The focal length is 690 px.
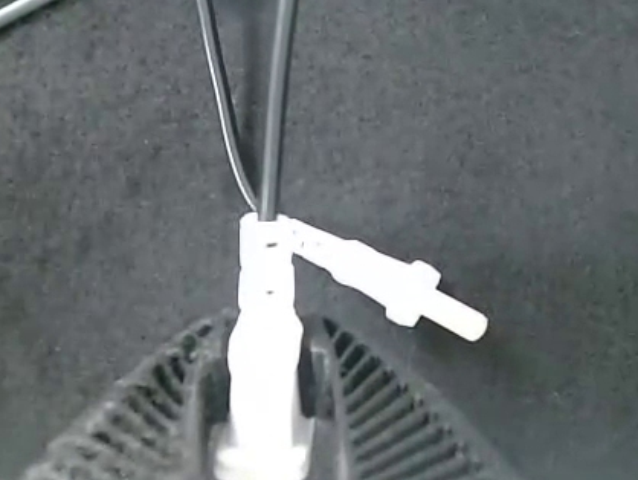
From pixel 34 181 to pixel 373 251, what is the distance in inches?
3.63

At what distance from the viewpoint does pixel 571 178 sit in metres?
0.169

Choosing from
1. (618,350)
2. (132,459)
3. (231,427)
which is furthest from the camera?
(618,350)

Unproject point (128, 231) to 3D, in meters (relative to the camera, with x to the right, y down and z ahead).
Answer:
(-0.049, -0.002, 0.179)

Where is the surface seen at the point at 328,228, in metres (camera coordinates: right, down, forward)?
(0.002, -0.003, 0.173)

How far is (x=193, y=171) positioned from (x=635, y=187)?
10.9 centimetres

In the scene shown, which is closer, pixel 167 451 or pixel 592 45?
pixel 167 451

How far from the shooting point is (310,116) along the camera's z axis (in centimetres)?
17.8

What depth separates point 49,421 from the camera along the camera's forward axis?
0.570ft

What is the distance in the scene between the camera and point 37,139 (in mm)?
185

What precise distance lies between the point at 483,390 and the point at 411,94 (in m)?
0.075

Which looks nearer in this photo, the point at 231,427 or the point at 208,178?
the point at 231,427

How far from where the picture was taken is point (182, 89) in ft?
0.599

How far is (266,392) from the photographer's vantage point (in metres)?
0.116

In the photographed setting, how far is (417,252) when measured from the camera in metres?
0.170

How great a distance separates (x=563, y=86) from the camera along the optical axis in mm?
172

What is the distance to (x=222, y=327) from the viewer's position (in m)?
0.123

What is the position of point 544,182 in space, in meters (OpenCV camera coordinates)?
(0.055, -0.014, 0.169)

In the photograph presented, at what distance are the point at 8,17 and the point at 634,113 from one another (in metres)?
0.165

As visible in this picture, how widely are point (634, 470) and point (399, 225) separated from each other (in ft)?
0.254

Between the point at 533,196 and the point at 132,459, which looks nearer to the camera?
the point at 132,459

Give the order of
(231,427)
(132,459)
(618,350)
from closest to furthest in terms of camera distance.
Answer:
1. (132,459)
2. (231,427)
3. (618,350)

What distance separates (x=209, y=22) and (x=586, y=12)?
3.77 inches
